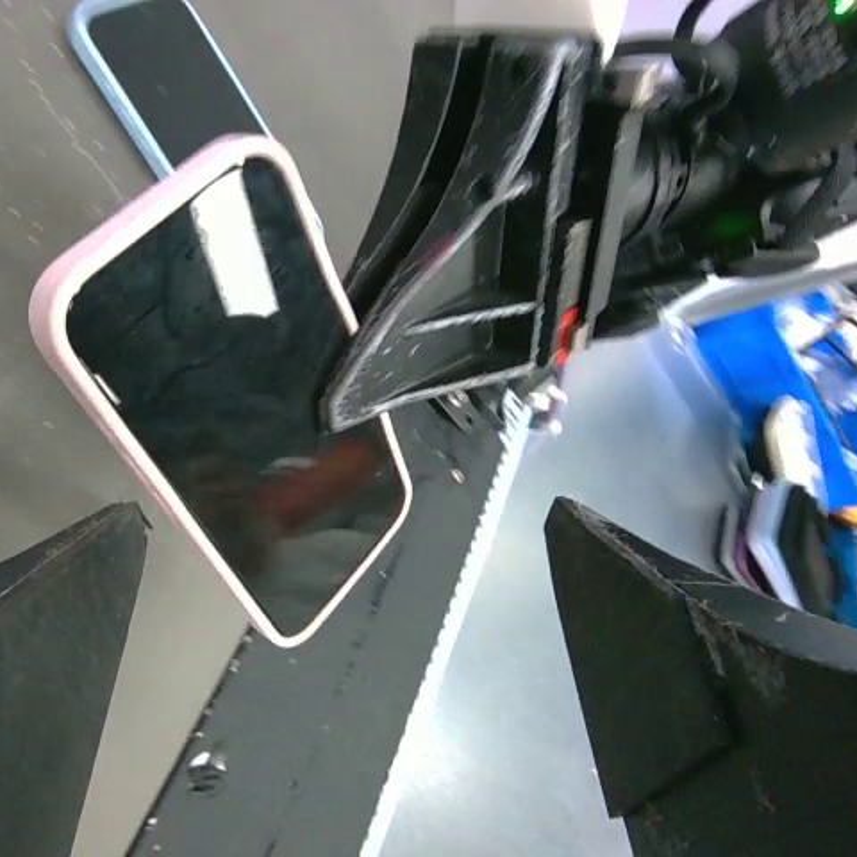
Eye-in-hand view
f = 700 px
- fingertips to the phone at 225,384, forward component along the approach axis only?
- 4.3 centimeters ahead.
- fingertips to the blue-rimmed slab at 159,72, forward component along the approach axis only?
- 26.9 centimeters ahead.
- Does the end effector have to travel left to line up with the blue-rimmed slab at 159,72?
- yes
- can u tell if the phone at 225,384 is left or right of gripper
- Left for the phone at 225,384.
